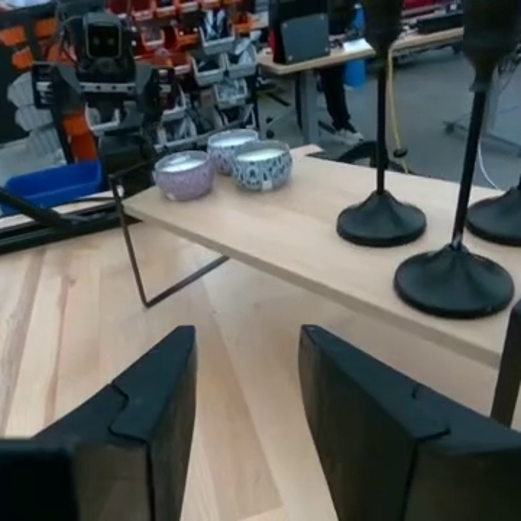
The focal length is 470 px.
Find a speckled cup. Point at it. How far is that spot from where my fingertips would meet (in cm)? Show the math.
Where the fingertips would meet: at (244, 342), depth ≈ 10.9 cm
Speckled cup: at (262, 159), depth ≈ 46.1 cm
Forward = object depth - fingertip depth = 46.1 - 10.9 = 35.2 cm
Right of the fingertips ≈ 5.2 cm
Down from the fingertips ≈ -12.0 cm
Straight-line distance = sqrt(forward^2 + right^2 + down^2) = sqrt(35.2^2 + 5.2^2 + (-12.0)^2) = 37.6 cm
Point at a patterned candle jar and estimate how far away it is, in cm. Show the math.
Location: (183, 168)
Opposite edges: (156, 183), (210, 169)
Apparent span = sqrt((210 - 156)^2 + (183 - 169)^2) = 56 px
Physical span ≈ 5.8 cm
Depth = focal length * physical span / apparent span = 470 * 5.8 / 56 = 48.7 cm
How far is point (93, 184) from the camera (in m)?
2.597
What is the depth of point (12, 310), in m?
0.656
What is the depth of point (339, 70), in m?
3.079
